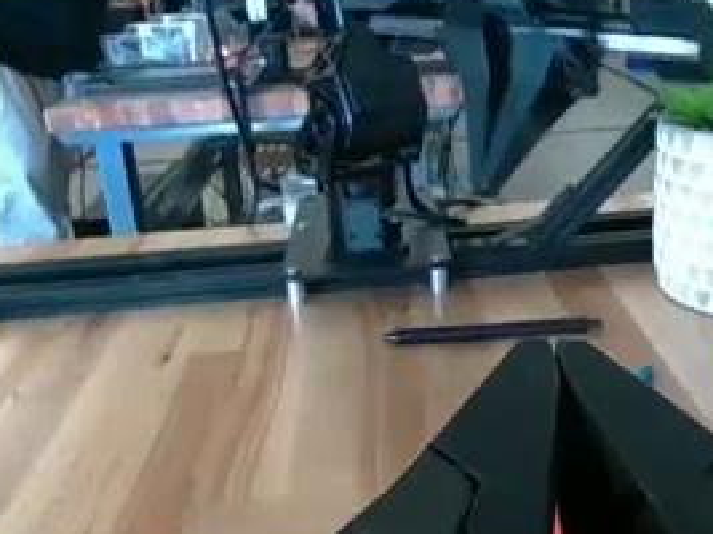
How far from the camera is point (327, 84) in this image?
622 millimetres

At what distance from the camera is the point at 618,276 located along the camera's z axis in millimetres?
636

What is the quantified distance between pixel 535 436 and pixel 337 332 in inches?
20.70

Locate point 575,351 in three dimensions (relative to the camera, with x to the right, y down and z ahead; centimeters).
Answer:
(2.6, 1.0, 9.9)

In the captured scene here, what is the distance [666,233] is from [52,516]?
15.96 inches

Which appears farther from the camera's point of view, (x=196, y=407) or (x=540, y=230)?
(x=540, y=230)

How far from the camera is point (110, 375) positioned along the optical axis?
1.894 feet

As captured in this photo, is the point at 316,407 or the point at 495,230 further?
the point at 495,230

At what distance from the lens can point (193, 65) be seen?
1903 millimetres

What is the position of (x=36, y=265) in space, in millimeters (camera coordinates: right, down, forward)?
(-256, -2, 748)

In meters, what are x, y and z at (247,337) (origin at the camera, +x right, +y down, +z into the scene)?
(-0.071, 0.047, 0.607)

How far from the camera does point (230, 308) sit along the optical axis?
2.172ft

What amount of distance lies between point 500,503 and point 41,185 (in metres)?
1.704

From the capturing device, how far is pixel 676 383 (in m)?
0.483

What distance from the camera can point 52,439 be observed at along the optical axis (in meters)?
0.510

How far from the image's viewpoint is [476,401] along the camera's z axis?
8.5 cm

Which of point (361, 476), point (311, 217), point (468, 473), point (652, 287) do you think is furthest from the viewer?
point (311, 217)

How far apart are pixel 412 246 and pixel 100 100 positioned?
3.814ft

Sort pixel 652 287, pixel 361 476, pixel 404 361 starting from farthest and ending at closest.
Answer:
pixel 652 287 > pixel 404 361 > pixel 361 476

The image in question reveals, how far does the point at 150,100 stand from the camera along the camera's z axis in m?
1.643

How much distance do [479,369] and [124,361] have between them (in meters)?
0.233

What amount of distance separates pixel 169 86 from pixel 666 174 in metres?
1.313

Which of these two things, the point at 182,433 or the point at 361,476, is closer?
the point at 361,476
